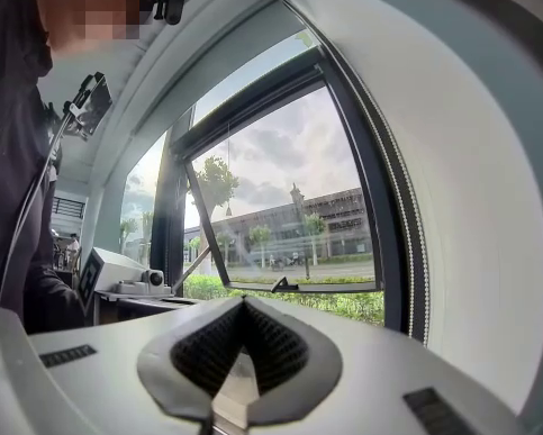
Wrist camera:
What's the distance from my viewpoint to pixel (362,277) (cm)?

62.1 centimetres

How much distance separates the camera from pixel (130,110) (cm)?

116.8 centimetres

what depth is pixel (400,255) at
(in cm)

26.9 centimetres

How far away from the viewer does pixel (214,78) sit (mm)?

698 millimetres

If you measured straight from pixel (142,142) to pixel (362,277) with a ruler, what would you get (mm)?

1812 millimetres

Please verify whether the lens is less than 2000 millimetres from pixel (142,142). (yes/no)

yes

